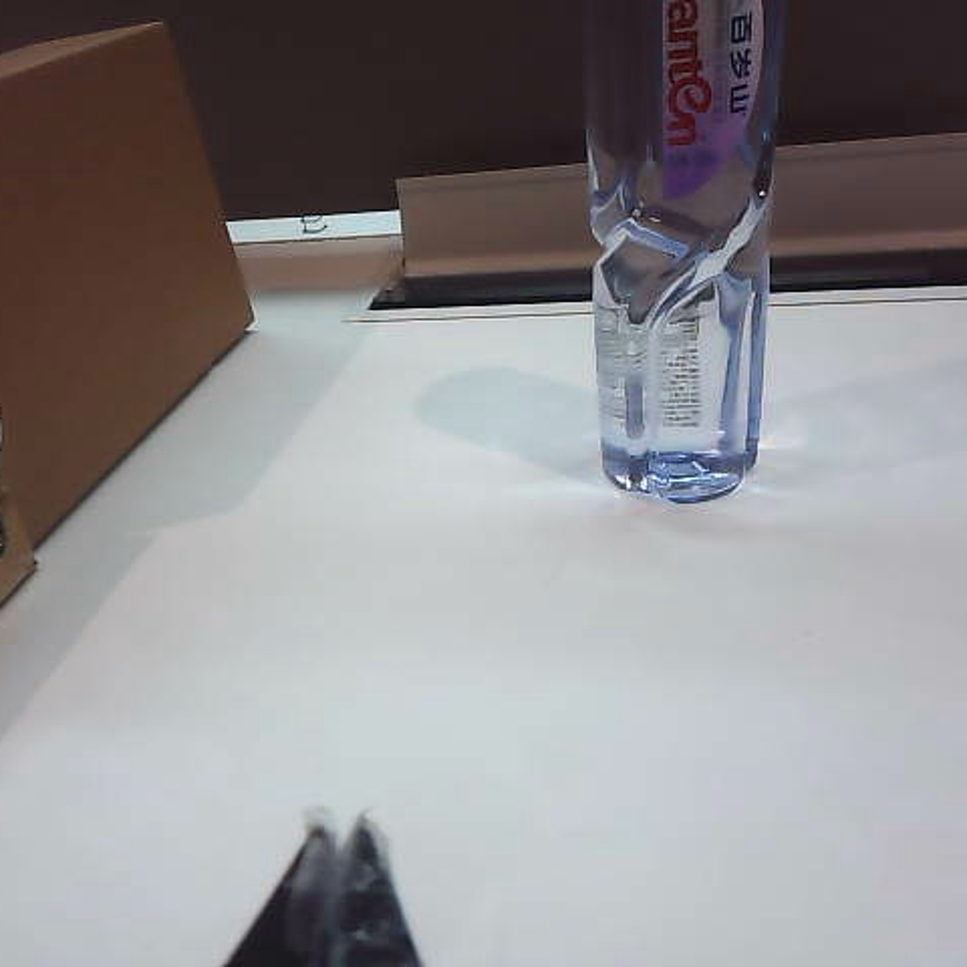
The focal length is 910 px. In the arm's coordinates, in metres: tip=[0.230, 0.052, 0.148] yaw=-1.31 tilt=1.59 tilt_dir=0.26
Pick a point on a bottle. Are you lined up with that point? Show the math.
Bottle: pixel (675, 305)
Going straight down, the gripper lands: below the image
Error right in the image ≈ 0.084 m
Error up in the image ≈ 0.247 m
Image right, in the arm's axes = (cos(yaw), sin(yaw)) = (cos(-1.31), sin(-1.31)) = (0.258, -0.966)
Image up, in the arm's axes = (-sin(yaw), cos(yaw)) = (0.966, 0.258)
Move = error right × image right + error up × image up = 0.084 × (0.258, -0.966) + 0.247 × (0.966, 0.258) = (0.260, -0.017) m
New position = tip + move = (0.230, 0.052) + (0.260, -0.017) = (0.490, 0.035) m
Distance to move = √(0.260² + (-0.017)²) = 0.261 m
Lined up (within 0.02 m)? 0.261 ≥ 0.02, so no
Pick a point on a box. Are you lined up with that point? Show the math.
Box: pixel (39, 242)
Going straight down, the gripper lands: below the image
Error right in the image ≈ -0.166 m
Error up in the image ≈ 0.317 m
Image right, in the arm's axes = (cos(yaw), sin(yaw)) = (cos(-1.31), sin(-1.31)) = (0.258, -0.966)
Image up, in the arm's axes = (-sin(yaw), cos(yaw)) = (0.966, 0.258)
Move = error right × image right + error up × image up = -0.166 × (0.258, -0.966) + 0.317 × (0.966, 0.258) = (0.263, 0.242) m
New position = tip + move = (0.230, 0.052) + (0.263, 0.242) = (0.493, 0.294) m
Distance to move = √(0.263² + 0.242²) = 0.357 m
Lined up (within 0.02 m)? 0.357 ≥ 0.02, so no
